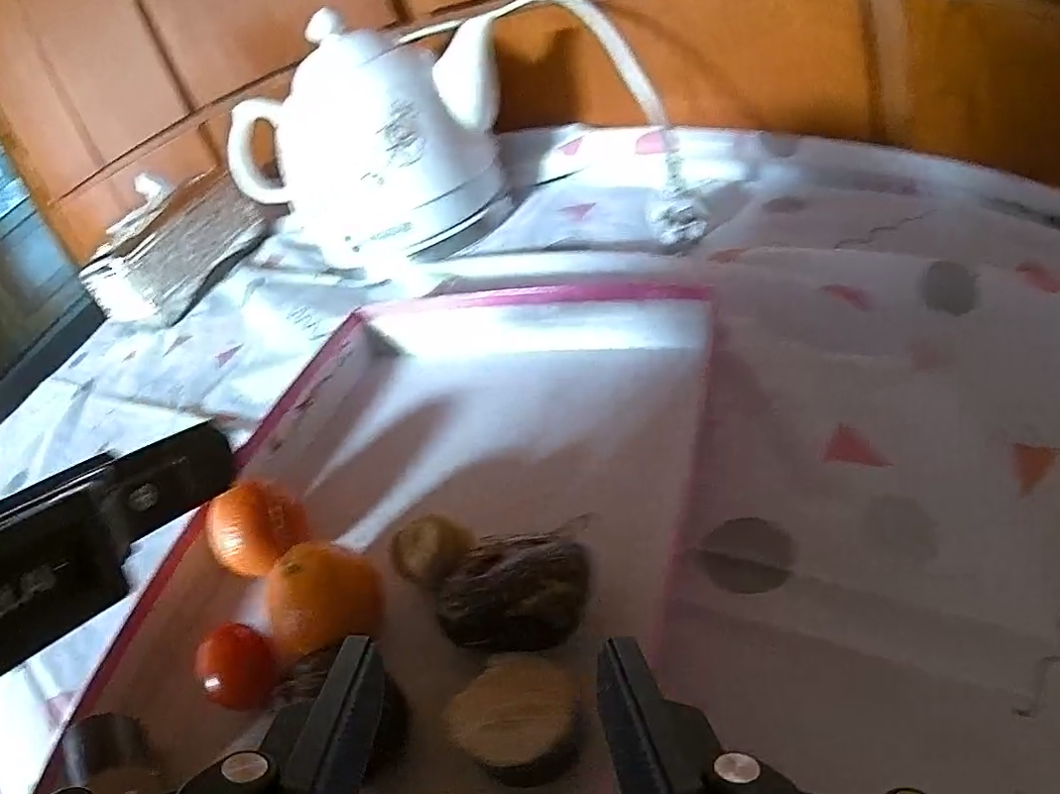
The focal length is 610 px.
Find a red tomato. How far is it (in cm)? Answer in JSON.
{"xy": [234, 661], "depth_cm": 18.6}
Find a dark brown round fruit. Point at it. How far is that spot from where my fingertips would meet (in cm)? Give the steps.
Where the fingertips would meet: pixel (493, 656), depth ≈ 12.9 cm
Dark brown round fruit: pixel (515, 594), depth ≈ 15.8 cm
Ahead = object depth - fingertip depth = 15.8 - 12.9 = 2.9 cm
Right of the fingertips ≈ 0.6 cm
Down from the fingertips ≈ -0.9 cm
Total distance = √(ahead² + right² + down²) = √(2.9² + 0.6² + (-0.9)²) = 3.1 cm
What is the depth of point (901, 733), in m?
0.132
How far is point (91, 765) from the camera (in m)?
0.158
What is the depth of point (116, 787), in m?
0.156
